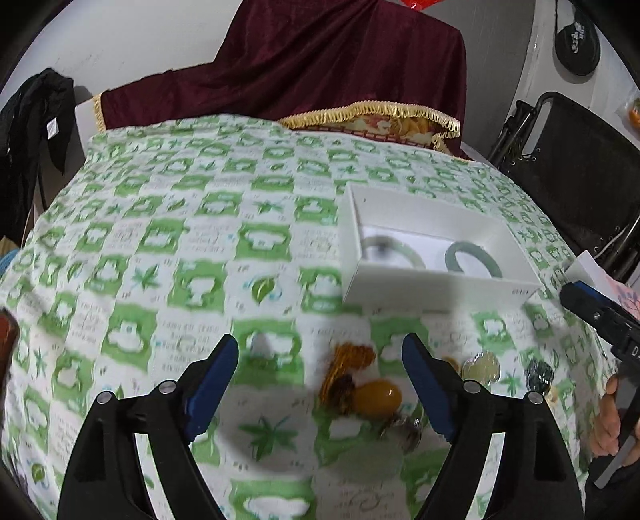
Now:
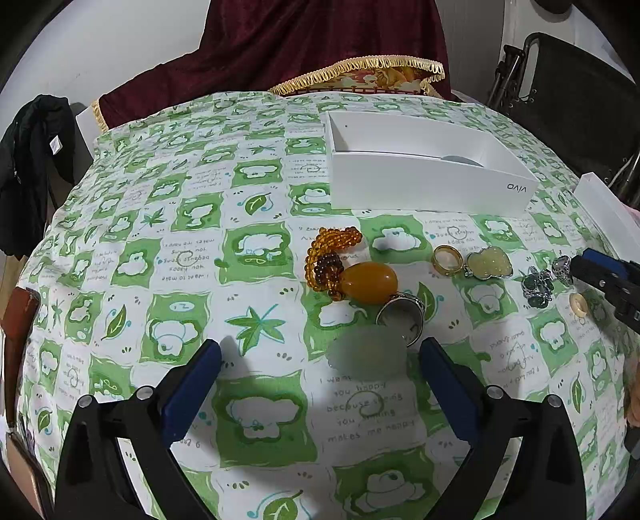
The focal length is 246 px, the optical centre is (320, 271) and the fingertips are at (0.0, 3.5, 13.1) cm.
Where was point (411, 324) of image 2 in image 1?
[408, 432]
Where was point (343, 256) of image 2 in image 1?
[355, 373]
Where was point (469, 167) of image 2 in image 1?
[479, 278]
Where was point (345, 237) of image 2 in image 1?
[359, 356]
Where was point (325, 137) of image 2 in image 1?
[339, 206]
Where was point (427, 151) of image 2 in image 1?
[437, 232]
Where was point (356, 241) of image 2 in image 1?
[369, 360]
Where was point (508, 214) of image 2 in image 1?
[505, 310]
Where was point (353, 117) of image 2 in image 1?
[373, 194]
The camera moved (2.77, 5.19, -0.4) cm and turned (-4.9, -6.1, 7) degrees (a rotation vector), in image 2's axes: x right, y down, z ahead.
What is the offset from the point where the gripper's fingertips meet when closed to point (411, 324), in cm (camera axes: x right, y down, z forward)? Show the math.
In image 1: (408, 432)
Lens distortion: too large to triangulate
Depth ≈ 12.1 cm
Right of the camera ≈ 4.8 cm
Down from the camera ≈ 2.7 cm
Offset = (right, down, depth) - fingertips = (4.8, 2.7, 12.1) - (0.0, 3.5, 13.1) = (4.8, -0.8, -1.0) cm
Is that point where the fingertips would close? maybe
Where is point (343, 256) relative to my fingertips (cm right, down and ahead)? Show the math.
In image 1: (355, 373)
Lens distortion: small
Without the rotation = (355, 373) rotated by (4.9, 6.1, -7) degrees = (392, 345)
Disparity in y = 345 - 256 = 89 px
Pixels from centre = 345 - 271 = 74 px
Depth = (focal length * move down - pixels from centre * move ahead) / disparity = (246 * 5.19 - 74 * (-0.4)) / 89 = (1276.74 - (-29.6)) / 89 = 1306.34 / 89 = 14.7 cm
Right of the camera = (x - centre x) * depth / focal length = (343 - 320) * 14.7 / 246 = 1.4 cm
Down from the camera = (y - centre y) * depth / focal length = (256 - 271) * 14.7 / 246 = -0.9 cm
Offset = (right, down, depth) - fingertips = (1.4, -0.9, 14.7) - (0.0, 3.5, 13.1) = (1.4, -4.4, 1.6) cm
Is that point where the fingertips would close? no
